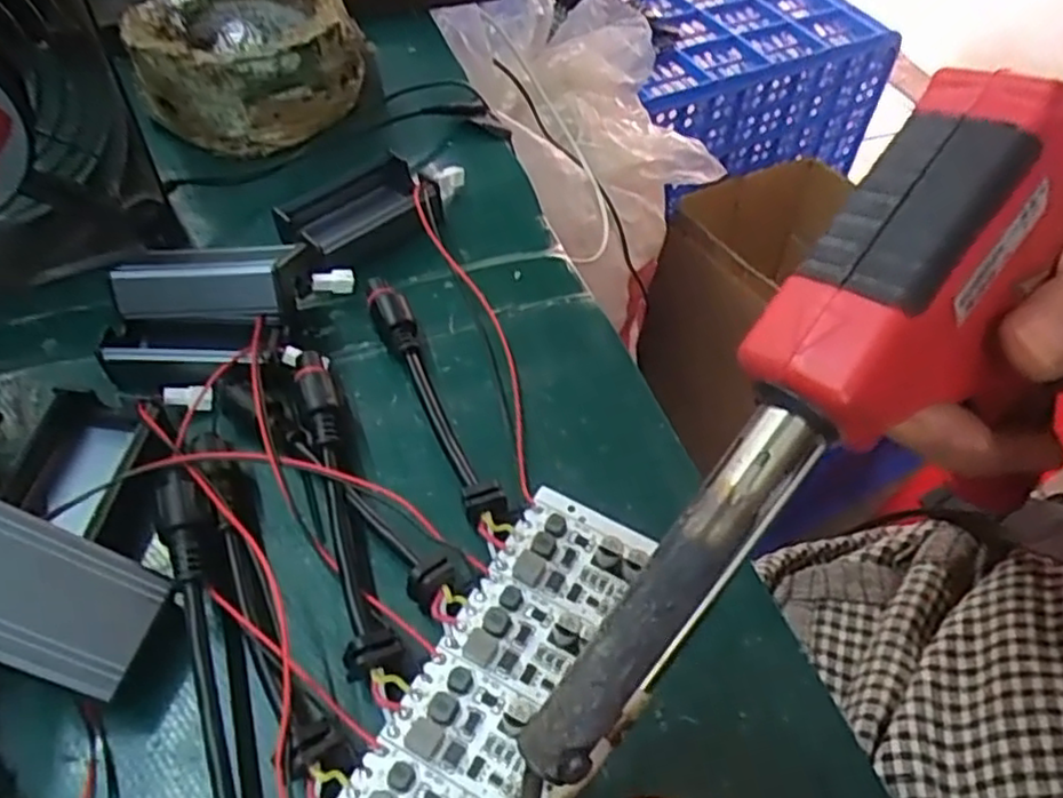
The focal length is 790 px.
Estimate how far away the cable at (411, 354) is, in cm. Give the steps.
Edges: (374, 278), (503, 542)
Physical size ≈ 8.6 cm
Apparent size = √((503 − 374)² + (542 − 278)²) = 294 px
Distance from the camera = focal length × physical size ÷ apparent size = 790 × 8.6 ÷ 294 = 23.1 cm
